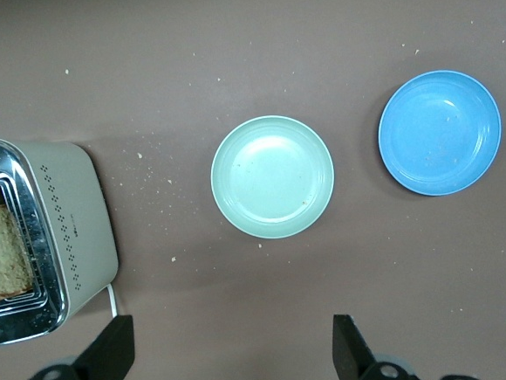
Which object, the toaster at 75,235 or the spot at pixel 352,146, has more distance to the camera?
the spot at pixel 352,146
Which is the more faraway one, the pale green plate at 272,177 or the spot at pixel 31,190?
the pale green plate at 272,177
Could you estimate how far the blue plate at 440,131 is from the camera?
54.8 centimetres
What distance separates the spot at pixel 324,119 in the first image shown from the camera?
55.4 centimetres
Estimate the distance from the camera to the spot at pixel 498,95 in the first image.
54.3 centimetres
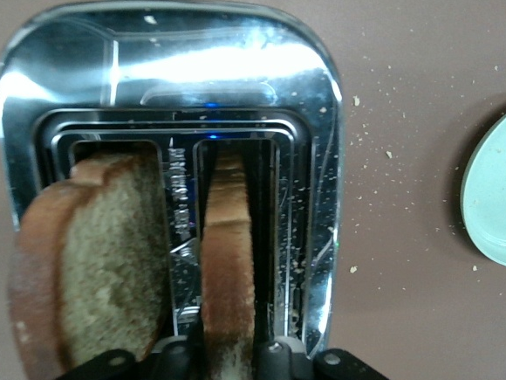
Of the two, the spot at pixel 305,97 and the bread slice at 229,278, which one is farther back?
the spot at pixel 305,97
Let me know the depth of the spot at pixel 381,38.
31.2 centimetres
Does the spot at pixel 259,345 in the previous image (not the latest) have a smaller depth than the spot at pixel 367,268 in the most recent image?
no
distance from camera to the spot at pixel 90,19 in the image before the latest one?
54.1 centimetres
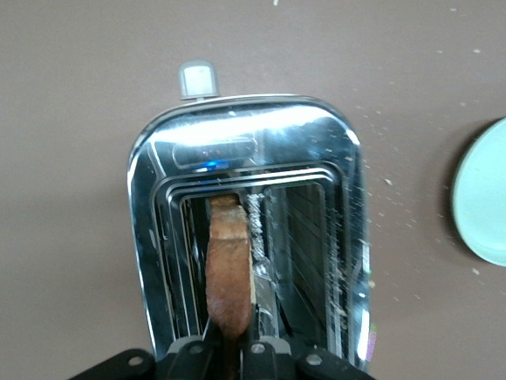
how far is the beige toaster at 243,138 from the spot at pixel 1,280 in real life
34.8 centimetres
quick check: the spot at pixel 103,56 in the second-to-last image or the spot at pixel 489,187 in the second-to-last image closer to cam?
the spot at pixel 103,56 in the second-to-last image
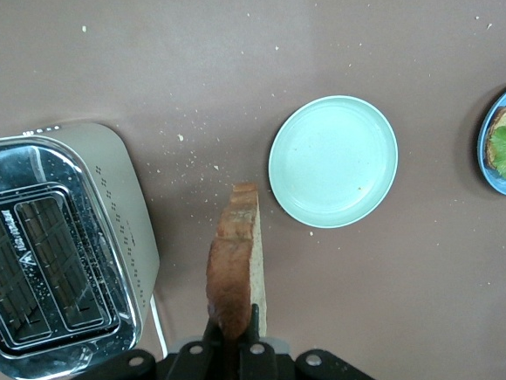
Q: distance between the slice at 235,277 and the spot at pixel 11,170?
26.0 centimetres
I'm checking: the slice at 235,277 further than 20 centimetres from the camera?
no
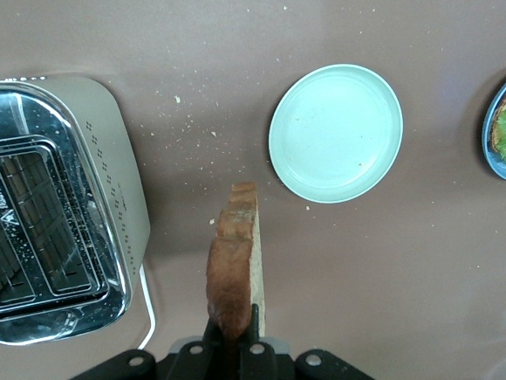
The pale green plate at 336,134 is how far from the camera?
49.5 centimetres
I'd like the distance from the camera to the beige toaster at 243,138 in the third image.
20.0 centimetres
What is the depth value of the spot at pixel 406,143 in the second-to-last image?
52.8 centimetres
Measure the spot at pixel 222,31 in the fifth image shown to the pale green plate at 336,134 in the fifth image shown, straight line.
21.2 centimetres
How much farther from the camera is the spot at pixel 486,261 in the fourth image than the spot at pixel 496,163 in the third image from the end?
19.1 centimetres
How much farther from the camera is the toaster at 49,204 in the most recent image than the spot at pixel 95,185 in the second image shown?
20.6 centimetres
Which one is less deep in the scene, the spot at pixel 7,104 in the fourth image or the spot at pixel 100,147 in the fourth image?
the spot at pixel 100,147 in the fourth image
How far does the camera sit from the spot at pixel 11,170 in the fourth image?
28.8 centimetres
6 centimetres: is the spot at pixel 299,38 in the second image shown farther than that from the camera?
yes
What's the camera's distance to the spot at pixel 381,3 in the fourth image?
46.7 centimetres
